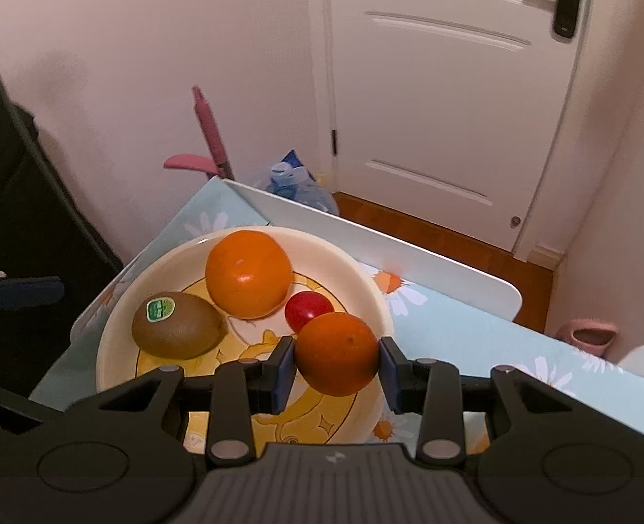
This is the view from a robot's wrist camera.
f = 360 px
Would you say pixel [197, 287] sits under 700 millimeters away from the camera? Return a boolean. True
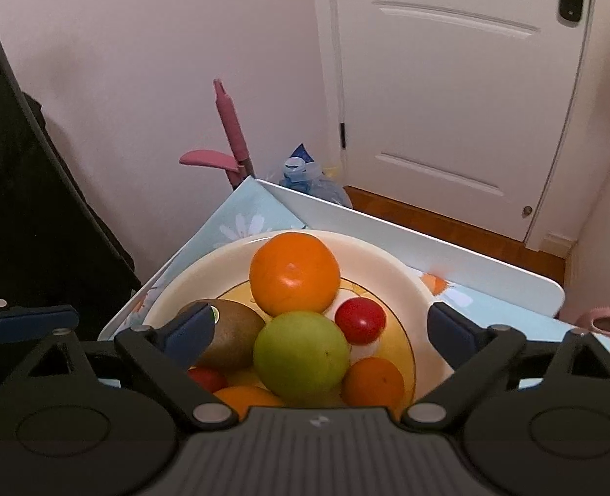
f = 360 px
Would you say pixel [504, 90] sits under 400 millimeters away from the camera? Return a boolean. False
